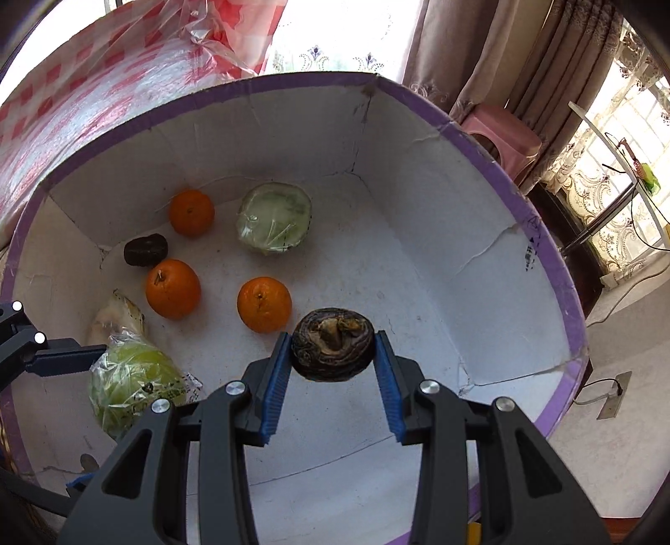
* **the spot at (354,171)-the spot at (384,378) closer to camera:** the spot at (384,378)
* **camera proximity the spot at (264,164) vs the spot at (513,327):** the spot at (513,327)
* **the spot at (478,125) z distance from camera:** 26.8 in
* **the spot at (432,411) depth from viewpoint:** 2.6 in
